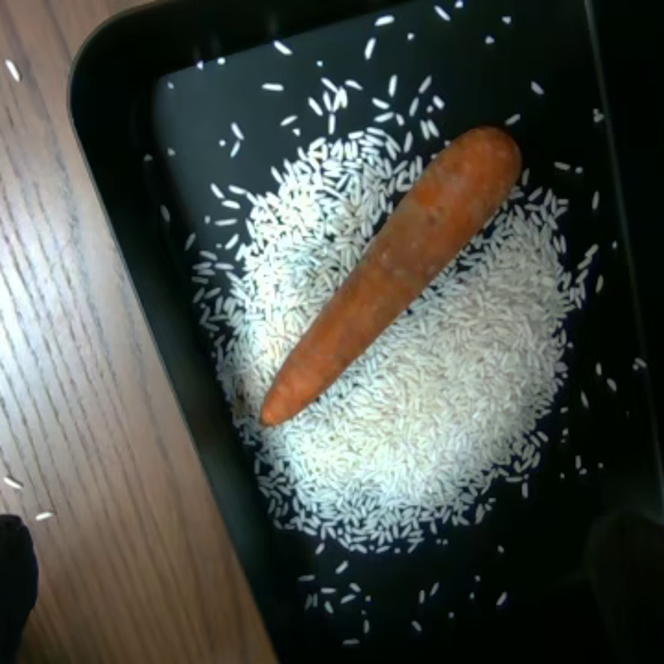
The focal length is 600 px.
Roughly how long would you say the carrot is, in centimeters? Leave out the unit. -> 13
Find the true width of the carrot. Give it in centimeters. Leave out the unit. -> 2
